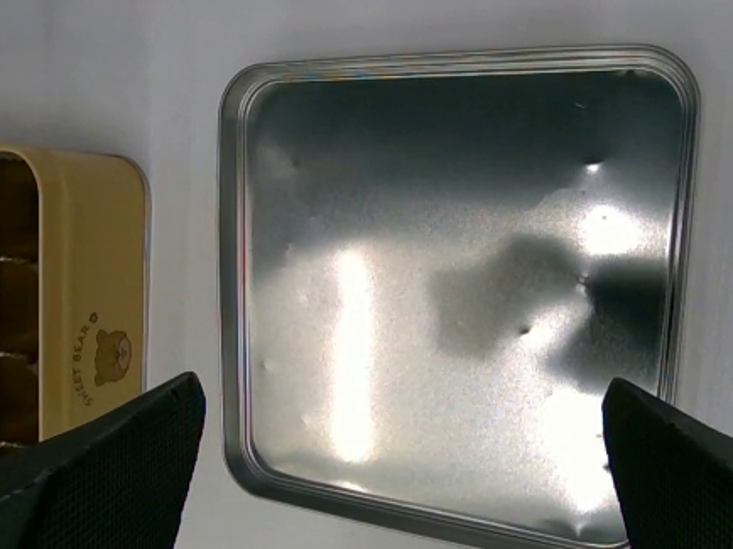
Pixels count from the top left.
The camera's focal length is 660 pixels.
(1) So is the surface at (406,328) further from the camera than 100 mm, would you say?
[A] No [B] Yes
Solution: B
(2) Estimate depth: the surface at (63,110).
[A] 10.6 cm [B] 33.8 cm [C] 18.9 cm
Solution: B
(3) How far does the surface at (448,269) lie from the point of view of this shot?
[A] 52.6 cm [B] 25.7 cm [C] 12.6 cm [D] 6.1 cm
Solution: B
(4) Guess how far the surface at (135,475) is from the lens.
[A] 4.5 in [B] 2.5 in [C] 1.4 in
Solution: A
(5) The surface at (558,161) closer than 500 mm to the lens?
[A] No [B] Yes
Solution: B
